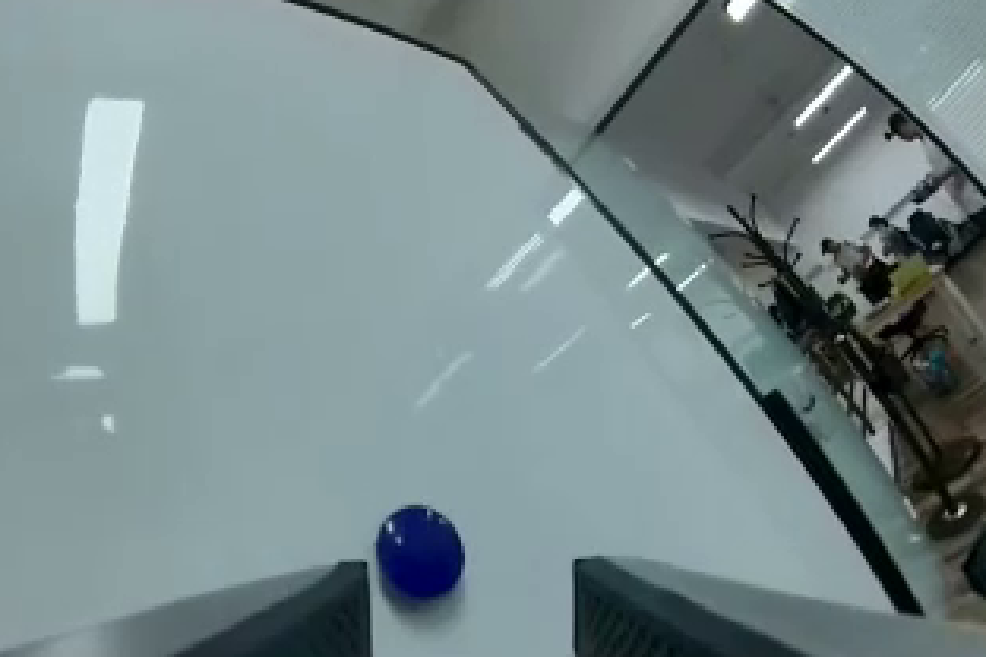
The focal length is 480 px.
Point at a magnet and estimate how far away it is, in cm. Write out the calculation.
Position in the image: (418, 551)
Endpoints: (420, 506), (420, 601)
Size in pixels = 601 − 506 = 95 px
Real size ≈ 2.9 cm
Distance = focal length × real size ÷ size in pixels = 480 × 2.9 ÷ 95 = 14.7 cm
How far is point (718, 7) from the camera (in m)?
1.931
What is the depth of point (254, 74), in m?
0.285
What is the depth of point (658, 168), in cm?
237.6
